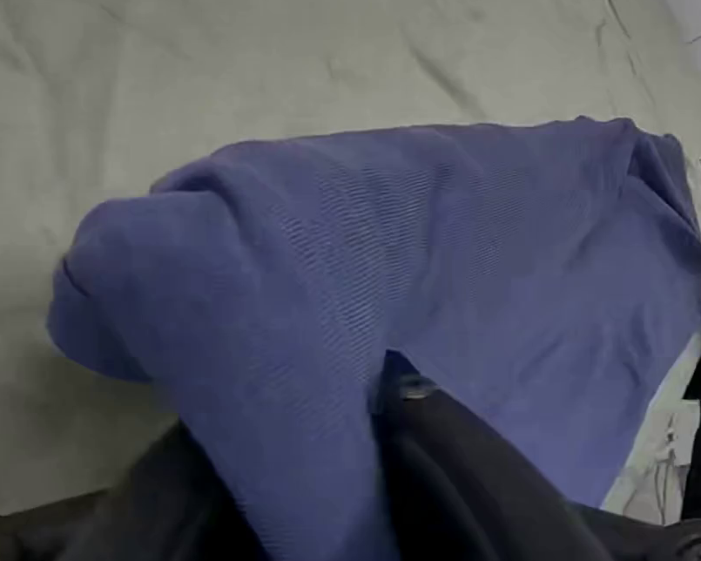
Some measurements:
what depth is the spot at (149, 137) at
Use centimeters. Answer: about 12.6 centimeters
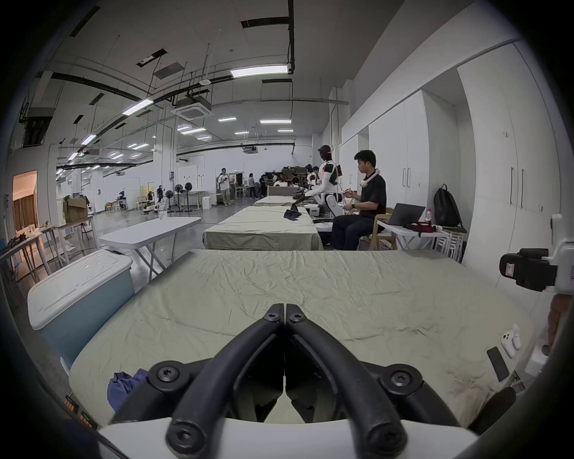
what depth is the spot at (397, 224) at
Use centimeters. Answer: about 124.0 centimeters
